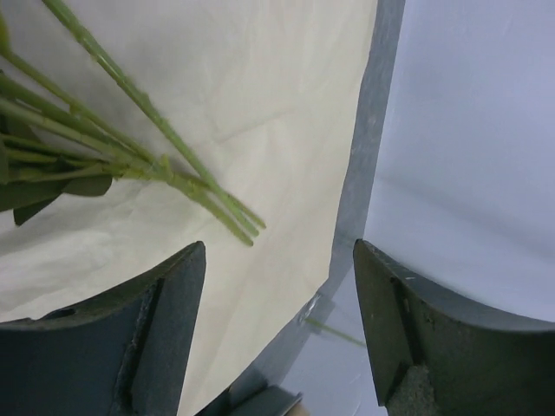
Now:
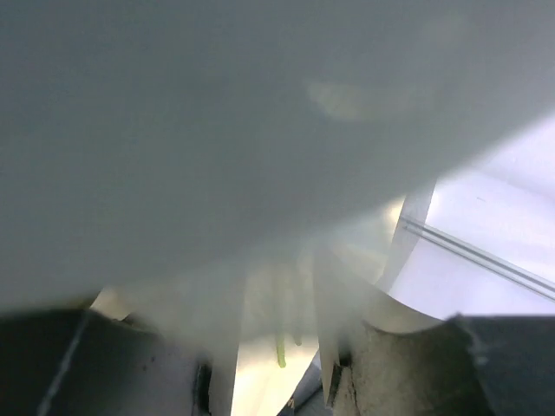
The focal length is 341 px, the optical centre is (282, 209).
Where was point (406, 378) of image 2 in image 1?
on the gripper
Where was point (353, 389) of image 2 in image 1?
on the gripper
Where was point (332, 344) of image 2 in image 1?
on the gripper
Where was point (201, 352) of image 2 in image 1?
on the gripper
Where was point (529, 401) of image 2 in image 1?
on the gripper
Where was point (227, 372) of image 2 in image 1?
on the gripper
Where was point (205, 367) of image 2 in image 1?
on the gripper
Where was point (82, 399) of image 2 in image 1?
on the gripper
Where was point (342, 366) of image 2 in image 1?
on the gripper
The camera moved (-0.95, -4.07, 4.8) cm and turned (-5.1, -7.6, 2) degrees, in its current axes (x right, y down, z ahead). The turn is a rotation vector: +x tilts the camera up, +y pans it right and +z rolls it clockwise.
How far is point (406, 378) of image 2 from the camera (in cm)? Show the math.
Match in image 1: it moves with the camera, so can't triangulate
Depth by eye ≈ 4.5 cm
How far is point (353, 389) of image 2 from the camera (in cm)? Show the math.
Match in image 1: it moves with the camera, so can't triangulate
Depth by eye ≈ 6.5 cm
